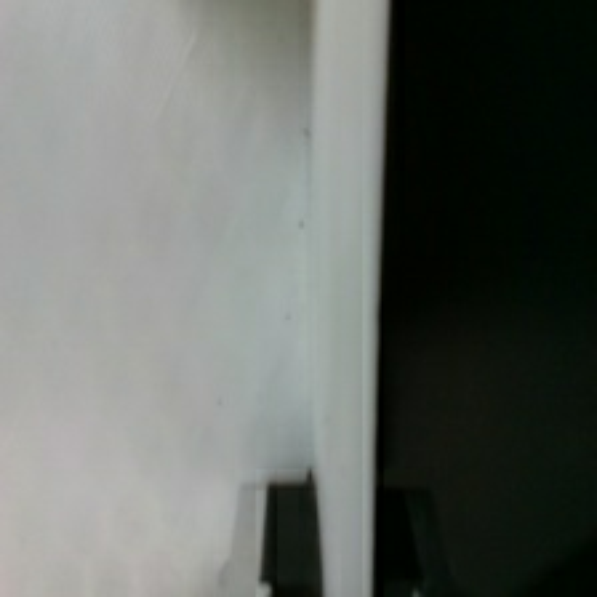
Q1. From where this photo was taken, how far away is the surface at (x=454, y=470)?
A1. 0.105 m

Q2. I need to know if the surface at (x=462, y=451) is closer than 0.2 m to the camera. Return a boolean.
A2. True

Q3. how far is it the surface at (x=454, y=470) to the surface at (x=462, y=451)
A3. 0.003 m

